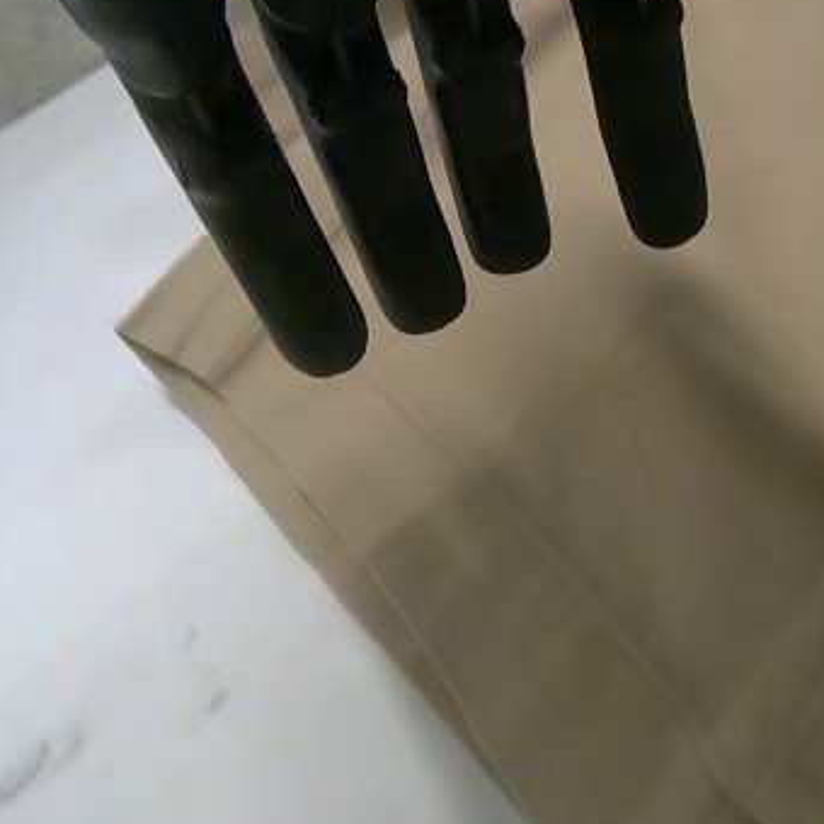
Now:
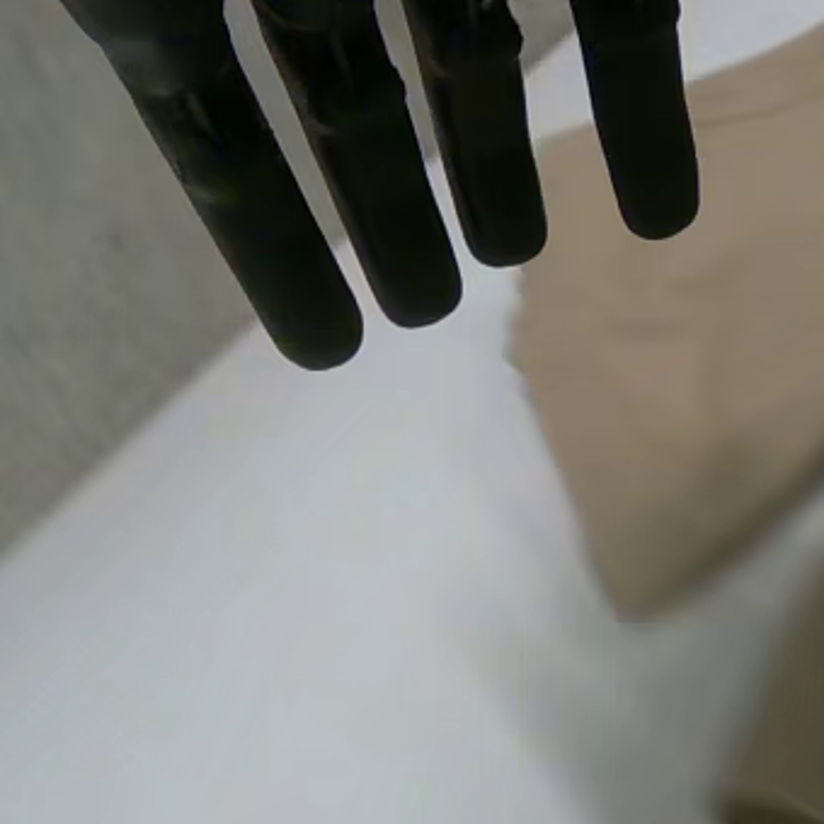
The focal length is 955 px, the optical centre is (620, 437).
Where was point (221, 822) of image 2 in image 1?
out of view
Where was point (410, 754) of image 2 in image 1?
[147, 423]
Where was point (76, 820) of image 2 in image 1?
out of view
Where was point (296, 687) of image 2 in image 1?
[56, 370]
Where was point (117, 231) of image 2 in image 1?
out of view
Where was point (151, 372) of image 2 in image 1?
out of view
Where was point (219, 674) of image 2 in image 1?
out of view
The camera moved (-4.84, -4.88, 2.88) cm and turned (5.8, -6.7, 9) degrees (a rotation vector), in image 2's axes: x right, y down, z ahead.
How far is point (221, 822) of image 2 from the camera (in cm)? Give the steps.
Same point in image 1: out of view, so can't triangulate
Estimated depth ≈ 31.5 cm
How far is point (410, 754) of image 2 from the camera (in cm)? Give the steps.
Same point in image 1: (147, 423)
Lens distortion: small
Without the rotation = (147, 423) rotated by (-5.8, 6.7, -9) degrees = (287, 581)
Shift in y = 581 - 754 = -173 px
Pixels from centre = 581 - 437 = 144 px
Depth = (focal length × move down - pixels from centre × move ahead) / shift = (955 × (-4.88) - 144 × 2.88) / (-173) = (-4660.4 - 414.72) / (-173) = -5075.12 / (-173) = 29.3 cm
